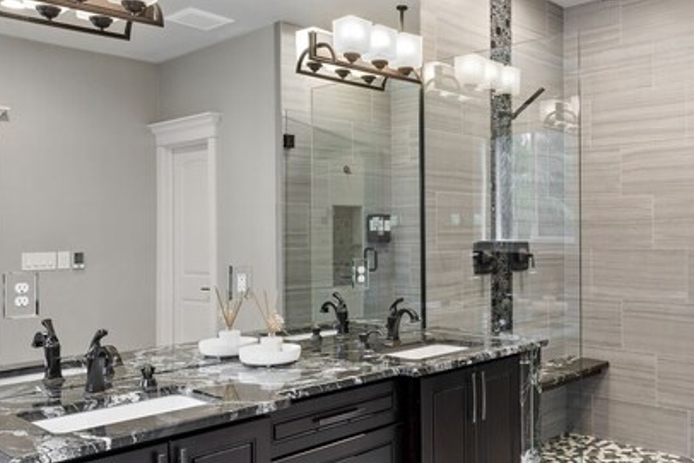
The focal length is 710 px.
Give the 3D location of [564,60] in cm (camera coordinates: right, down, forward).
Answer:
(116, -91, 374)

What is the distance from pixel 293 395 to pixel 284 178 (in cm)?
115

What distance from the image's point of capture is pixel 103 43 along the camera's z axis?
258 cm

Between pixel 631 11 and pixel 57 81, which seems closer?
pixel 57 81

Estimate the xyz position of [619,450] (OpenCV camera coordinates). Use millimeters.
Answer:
(1683, 1352, 4189)

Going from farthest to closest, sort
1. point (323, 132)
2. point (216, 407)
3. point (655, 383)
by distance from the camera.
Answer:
point (655, 383), point (323, 132), point (216, 407)

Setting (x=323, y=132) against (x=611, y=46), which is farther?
(x=611, y=46)

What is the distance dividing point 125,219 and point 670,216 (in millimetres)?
3097

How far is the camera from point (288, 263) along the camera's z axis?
3.16 metres

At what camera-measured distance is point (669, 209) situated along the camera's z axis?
13.4 feet

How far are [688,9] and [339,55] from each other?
2.21 metres

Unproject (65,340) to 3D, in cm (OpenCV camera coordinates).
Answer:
(-94, 37, 248)

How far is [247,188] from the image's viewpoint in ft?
9.74

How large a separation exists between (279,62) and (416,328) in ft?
5.03

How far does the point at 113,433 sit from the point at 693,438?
3.44 meters

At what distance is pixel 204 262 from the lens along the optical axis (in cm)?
279

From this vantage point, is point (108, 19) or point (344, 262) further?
point (344, 262)

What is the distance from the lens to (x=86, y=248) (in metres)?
2.51

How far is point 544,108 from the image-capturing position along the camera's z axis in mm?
3637

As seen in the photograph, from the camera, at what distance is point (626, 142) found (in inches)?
170

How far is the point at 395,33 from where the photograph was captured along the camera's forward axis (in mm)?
3616

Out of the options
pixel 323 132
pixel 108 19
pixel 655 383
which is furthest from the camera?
pixel 655 383

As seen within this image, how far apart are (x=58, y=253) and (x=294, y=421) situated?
3.13 feet
